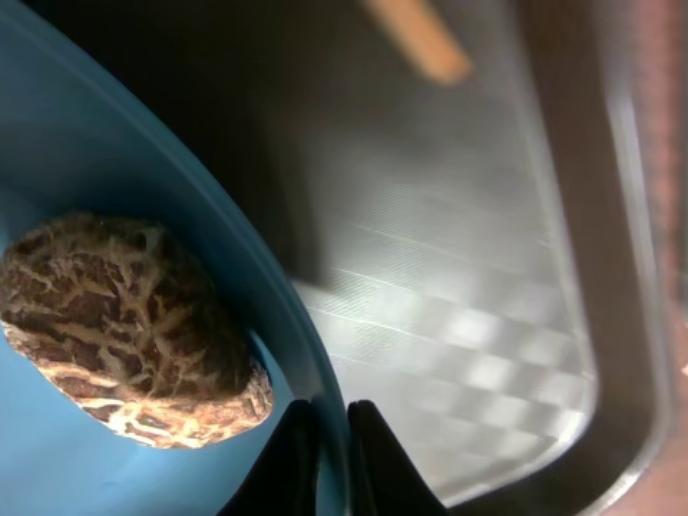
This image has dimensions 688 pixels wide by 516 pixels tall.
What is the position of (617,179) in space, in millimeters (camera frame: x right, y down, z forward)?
(63, -18, 108)

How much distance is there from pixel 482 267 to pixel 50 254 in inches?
3.80

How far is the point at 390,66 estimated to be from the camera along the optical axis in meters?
0.09

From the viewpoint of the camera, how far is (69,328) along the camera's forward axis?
0.297 feet

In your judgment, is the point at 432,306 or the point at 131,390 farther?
the point at 432,306

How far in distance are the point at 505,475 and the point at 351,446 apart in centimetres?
10.1

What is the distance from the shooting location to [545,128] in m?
0.10

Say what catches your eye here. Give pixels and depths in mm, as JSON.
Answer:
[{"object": "dark brown serving tray", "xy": [473, 288], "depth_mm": 120}]

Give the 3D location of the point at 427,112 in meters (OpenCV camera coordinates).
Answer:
(0.018, -0.031, 0.099)

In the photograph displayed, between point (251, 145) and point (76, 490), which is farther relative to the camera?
point (76, 490)

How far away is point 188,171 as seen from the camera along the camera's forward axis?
0.09 meters

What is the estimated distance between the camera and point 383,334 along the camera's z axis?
0.405ft

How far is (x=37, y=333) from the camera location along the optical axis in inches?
3.60

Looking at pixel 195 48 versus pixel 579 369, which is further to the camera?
pixel 579 369

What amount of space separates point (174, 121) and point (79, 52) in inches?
0.81

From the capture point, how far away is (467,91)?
0.320 ft

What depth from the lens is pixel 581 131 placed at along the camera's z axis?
0.337ft
